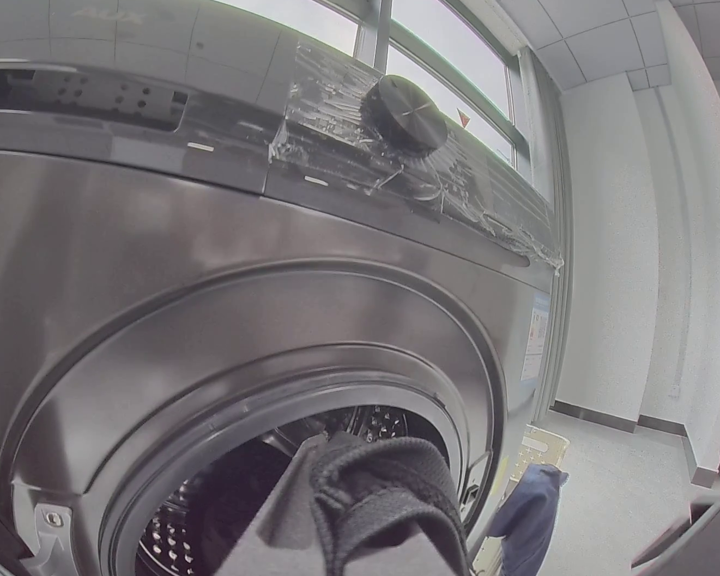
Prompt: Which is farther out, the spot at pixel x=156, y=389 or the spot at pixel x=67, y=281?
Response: spot at pixel x=156, y=389

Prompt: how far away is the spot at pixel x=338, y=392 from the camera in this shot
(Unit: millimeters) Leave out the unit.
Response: 164

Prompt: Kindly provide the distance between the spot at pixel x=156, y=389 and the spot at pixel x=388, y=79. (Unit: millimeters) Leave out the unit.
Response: 223

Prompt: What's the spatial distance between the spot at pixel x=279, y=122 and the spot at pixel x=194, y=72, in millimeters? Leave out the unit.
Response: 48

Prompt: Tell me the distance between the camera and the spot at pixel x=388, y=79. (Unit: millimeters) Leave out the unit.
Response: 157

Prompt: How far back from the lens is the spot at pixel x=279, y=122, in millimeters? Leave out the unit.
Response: 122

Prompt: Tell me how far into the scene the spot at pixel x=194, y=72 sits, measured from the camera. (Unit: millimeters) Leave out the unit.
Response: 97

